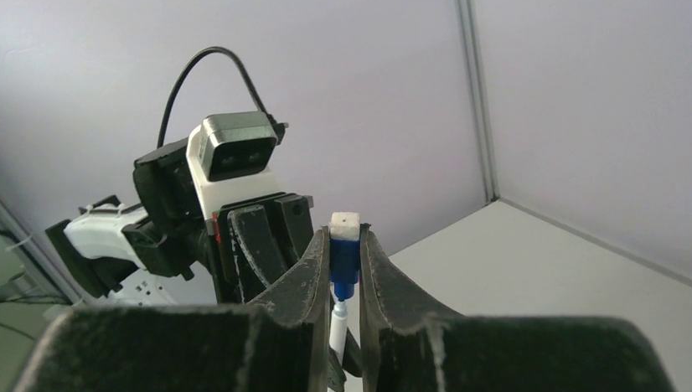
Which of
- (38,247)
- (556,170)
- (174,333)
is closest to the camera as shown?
(174,333)

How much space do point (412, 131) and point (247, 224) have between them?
28.86 inches

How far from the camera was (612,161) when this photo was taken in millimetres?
670

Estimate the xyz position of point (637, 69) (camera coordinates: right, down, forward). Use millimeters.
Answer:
(468, -204, 569)

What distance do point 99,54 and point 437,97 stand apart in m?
0.71

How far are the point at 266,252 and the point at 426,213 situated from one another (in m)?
0.81

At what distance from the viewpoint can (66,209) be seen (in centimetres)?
68.2

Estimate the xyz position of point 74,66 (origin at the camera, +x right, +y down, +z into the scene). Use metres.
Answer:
(-0.465, -0.221, 0.617)

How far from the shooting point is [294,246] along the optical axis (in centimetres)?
23.7

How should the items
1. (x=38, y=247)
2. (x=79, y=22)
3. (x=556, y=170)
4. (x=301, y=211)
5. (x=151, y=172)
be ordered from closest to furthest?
(x=301, y=211), (x=151, y=172), (x=79, y=22), (x=38, y=247), (x=556, y=170)

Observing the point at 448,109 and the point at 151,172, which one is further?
the point at 448,109

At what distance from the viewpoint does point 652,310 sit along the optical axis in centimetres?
58.1

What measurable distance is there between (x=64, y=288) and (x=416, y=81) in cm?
86.3

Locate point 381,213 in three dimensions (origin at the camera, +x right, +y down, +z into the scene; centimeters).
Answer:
(9.3, 4.5, 94.1)

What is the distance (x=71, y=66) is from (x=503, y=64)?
0.85m

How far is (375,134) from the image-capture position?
0.86m

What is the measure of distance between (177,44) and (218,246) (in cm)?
57.1

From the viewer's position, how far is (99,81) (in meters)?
0.64

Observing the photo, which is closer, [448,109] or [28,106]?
[28,106]

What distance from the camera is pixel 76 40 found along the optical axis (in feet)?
1.99

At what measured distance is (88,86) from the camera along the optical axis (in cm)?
63.3

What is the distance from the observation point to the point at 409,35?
816mm

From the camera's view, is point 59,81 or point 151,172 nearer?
point 151,172
